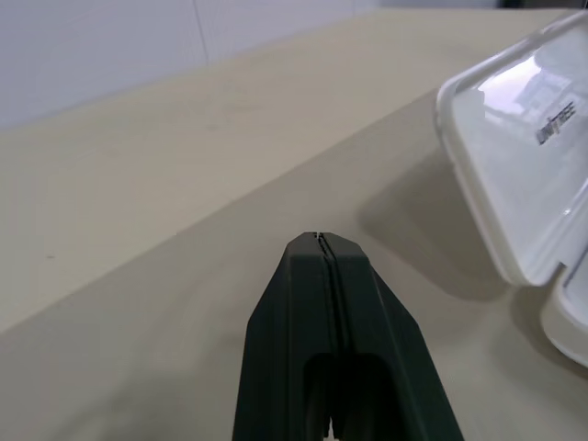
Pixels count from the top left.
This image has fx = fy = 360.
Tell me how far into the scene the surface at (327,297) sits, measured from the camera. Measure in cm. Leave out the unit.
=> 6.6
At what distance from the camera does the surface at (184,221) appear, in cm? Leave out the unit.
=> 23.1
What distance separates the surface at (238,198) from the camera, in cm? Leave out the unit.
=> 24.7
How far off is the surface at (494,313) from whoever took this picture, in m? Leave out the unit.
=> 0.149
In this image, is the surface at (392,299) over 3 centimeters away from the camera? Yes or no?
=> yes
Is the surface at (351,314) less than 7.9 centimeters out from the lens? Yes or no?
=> yes
